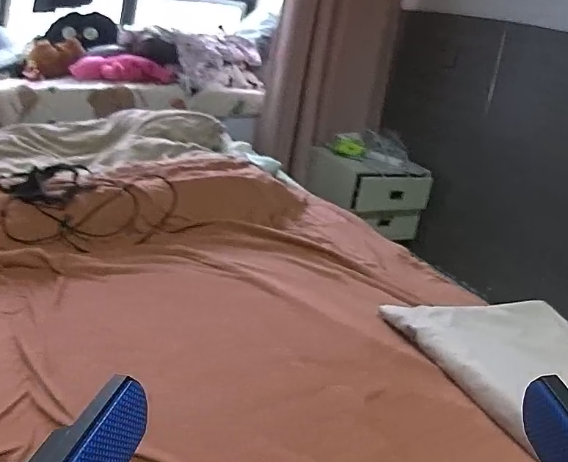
camera range to the point at column 45, row 182 (metres)	0.88
camera range to the point at column 521, row 218 (metres)	1.58
camera range to the point at column 373, row 64 (metres)	2.00
camera range to the point at column 76, row 297 (metres)	0.70
camera range to the point at column 190, row 48 (metres)	1.82
camera range to the point at column 15, row 56 (metres)	1.73
direct distance the point at column 373, row 64–the point at column 76, row 297 (metres)	1.75
